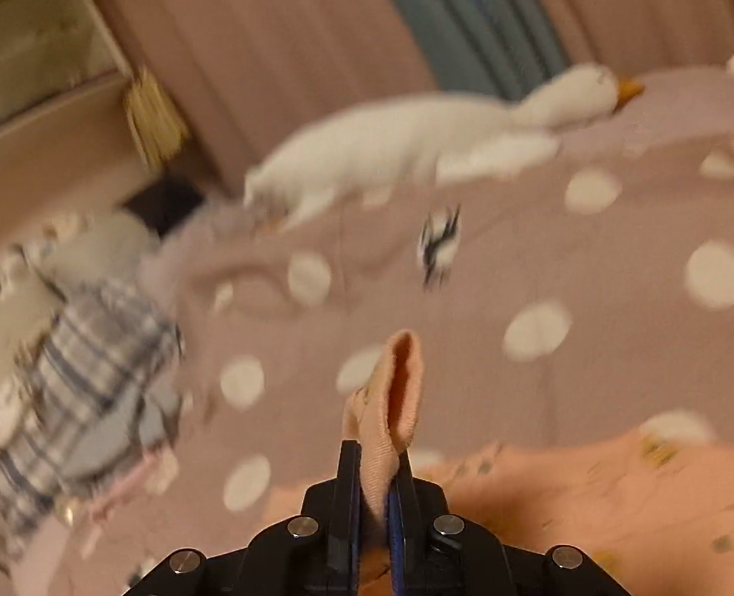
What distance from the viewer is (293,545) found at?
67 millimetres

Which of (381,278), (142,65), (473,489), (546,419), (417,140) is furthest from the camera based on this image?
(142,65)

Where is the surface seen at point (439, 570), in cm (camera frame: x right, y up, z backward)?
(1.5, -5.6, -6.5)

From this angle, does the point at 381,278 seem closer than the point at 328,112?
Yes

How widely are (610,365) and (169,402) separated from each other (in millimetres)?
666

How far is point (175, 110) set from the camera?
1.314m

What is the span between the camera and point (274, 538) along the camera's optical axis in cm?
6.9

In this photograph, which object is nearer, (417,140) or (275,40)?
(417,140)

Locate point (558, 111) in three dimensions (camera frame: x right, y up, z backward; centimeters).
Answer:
(39.0, 40.4, -66.7)

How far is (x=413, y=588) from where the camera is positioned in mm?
61

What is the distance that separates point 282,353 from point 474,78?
3.255ft

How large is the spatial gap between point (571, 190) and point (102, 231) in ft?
4.612

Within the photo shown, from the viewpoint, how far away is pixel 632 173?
1.228ft

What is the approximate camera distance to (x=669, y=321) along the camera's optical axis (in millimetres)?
264

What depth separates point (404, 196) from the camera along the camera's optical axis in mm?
561

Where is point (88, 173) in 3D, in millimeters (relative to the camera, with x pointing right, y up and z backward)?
(-1172, 583, -1270)

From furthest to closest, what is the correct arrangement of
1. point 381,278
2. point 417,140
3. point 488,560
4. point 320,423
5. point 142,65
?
point 142,65 > point 417,140 > point 381,278 > point 320,423 > point 488,560

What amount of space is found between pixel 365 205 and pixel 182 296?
15.80 inches

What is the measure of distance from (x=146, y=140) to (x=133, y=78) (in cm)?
31.4

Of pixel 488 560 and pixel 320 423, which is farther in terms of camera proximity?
pixel 320 423

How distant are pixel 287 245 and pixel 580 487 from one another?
0.511 metres

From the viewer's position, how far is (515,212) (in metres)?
0.434

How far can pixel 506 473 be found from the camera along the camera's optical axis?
23.3 centimetres
